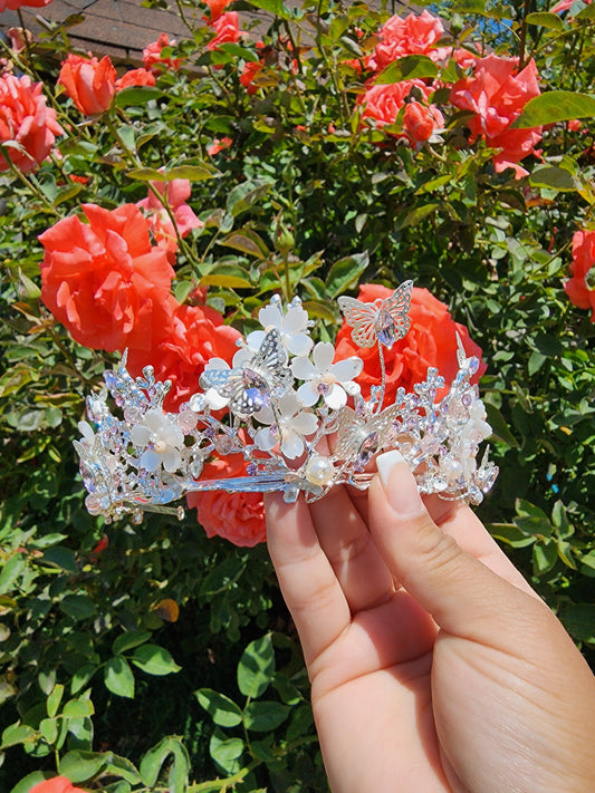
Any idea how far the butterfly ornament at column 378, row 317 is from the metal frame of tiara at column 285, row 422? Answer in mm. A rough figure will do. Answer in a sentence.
The estimated distance from the metal frame of tiara at column 285, row 422 to the butterfly ornament at column 378, row 317 is 48mm.
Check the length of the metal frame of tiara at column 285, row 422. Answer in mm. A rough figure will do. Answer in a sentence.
End to end, the metal frame of tiara at column 285, row 422 spans about 142mm.
